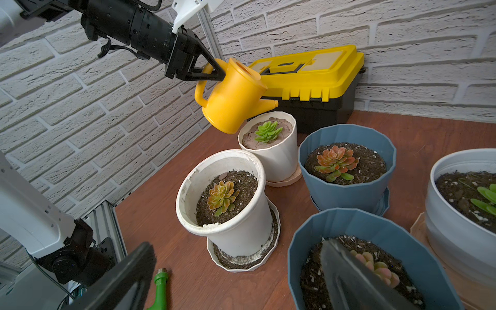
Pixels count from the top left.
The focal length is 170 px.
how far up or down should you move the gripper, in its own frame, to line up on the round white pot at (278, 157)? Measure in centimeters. 8.8 centimeters down
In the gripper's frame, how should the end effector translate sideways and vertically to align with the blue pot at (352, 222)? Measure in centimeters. 14.6 centimeters to the right / 8.9 centimeters down
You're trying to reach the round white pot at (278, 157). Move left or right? right
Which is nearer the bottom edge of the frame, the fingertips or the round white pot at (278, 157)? the fingertips
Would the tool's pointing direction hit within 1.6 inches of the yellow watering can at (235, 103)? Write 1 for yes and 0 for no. 1
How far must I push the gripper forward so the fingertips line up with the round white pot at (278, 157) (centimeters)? 26.6 centimeters
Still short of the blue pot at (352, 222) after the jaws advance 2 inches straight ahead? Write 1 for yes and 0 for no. 1
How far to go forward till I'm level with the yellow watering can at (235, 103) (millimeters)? 295 millimeters
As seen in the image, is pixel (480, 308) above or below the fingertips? below
